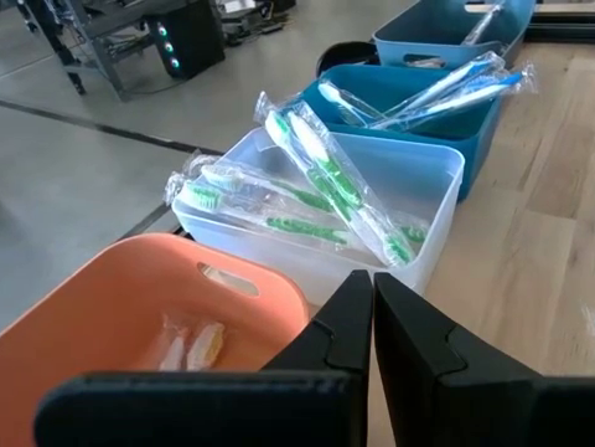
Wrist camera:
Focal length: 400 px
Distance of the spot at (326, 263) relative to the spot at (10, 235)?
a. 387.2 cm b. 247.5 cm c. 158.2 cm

b. 247.5 cm

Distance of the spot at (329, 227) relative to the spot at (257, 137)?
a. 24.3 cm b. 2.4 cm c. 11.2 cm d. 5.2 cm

c. 11.2 cm

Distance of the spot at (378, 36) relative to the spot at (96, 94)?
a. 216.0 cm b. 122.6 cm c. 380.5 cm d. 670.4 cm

c. 380.5 cm

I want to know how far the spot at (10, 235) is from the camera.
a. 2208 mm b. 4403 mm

a. 2208 mm

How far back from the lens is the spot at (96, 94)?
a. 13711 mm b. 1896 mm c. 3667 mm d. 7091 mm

c. 3667 mm

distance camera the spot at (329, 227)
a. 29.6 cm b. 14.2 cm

a. 29.6 cm

